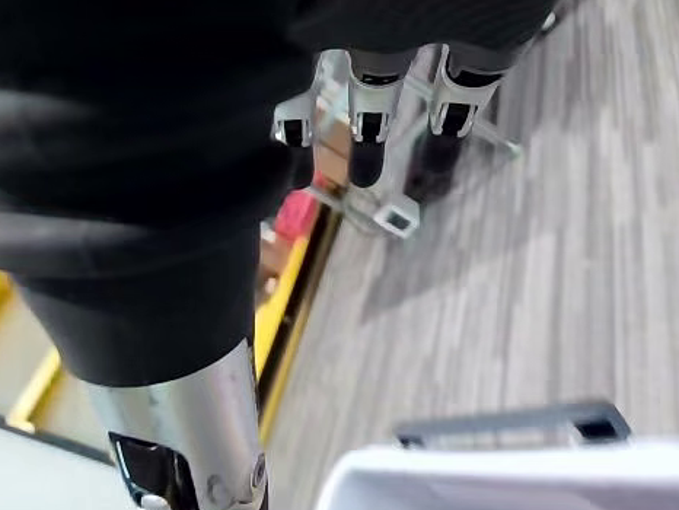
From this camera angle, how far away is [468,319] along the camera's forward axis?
1177 millimetres

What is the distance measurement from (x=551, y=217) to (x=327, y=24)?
3.804 feet

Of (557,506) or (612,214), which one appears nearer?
(557,506)

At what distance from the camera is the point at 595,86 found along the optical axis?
1.215 metres

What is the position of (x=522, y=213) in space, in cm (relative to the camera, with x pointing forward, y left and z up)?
(121.5, -47.4, 10.6)

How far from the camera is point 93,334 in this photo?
0.060m

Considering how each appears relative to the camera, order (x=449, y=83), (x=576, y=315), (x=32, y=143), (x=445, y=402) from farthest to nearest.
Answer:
(x=445, y=402)
(x=576, y=315)
(x=449, y=83)
(x=32, y=143)

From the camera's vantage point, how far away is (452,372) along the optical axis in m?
1.131

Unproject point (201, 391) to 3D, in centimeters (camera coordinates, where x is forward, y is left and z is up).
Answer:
(7.2, 2.3, -2.3)

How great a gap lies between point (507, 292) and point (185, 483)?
3.662 feet

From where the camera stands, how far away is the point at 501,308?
3.592 ft

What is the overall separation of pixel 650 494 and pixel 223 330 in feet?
0.800

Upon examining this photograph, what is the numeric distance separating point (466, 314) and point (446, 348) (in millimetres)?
107

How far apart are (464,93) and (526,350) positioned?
93.8cm

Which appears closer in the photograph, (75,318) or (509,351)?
(75,318)

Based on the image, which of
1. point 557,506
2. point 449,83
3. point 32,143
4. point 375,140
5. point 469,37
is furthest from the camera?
point 557,506

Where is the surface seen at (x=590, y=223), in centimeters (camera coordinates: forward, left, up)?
(100.0, -53.0, 6.4)

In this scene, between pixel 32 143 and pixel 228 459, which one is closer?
pixel 32 143

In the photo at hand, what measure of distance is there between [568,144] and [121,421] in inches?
51.53

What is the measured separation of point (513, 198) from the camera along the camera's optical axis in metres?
1.280

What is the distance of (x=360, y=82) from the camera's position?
0.149 meters

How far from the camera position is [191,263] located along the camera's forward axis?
0.195 ft

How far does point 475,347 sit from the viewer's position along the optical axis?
1.101 meters
